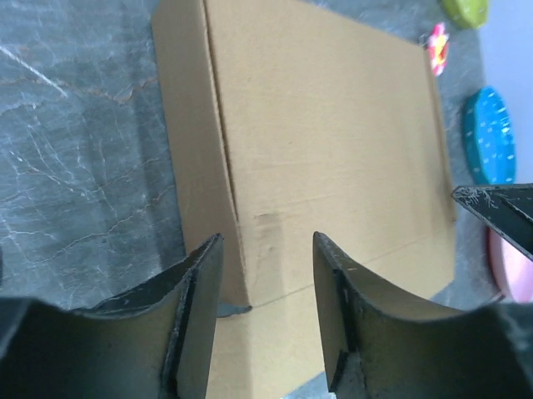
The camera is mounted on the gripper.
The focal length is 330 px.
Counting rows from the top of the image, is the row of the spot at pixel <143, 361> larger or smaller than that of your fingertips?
The row number is larger for the spot at pixel <143, 361>.
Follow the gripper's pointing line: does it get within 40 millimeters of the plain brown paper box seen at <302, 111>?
yes
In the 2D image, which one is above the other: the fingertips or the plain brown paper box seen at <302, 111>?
In the 2D image, the plain brown paper box seen at <302, 111> is above the fingertips.
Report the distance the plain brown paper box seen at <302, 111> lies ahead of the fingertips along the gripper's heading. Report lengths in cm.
Around 9.1 centimeters to go.
